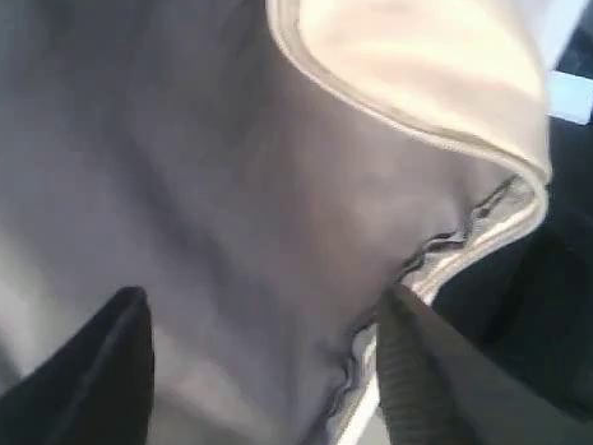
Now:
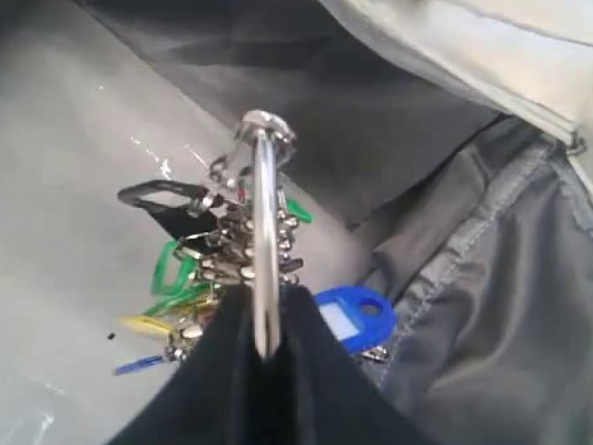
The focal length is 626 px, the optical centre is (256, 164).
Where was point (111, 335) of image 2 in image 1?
out of view
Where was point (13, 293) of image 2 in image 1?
out of view
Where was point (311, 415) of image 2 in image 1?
on the gripper
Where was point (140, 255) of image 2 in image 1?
out of view
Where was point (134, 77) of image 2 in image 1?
out of view
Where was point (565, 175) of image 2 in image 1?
out of view
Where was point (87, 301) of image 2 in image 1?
out of view
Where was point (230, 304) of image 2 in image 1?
on the gripper
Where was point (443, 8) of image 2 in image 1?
out of view
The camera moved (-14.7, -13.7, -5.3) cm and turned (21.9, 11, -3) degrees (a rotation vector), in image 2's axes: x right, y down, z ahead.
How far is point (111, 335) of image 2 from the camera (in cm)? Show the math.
Same point in image 1: out of view, so can't triangulate
Depth by eye ≈ 29.7 cm
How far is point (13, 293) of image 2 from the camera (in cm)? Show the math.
Same point in image 1: out of view, so can't triangulate
Depth by eye ≈ 29.0 cm
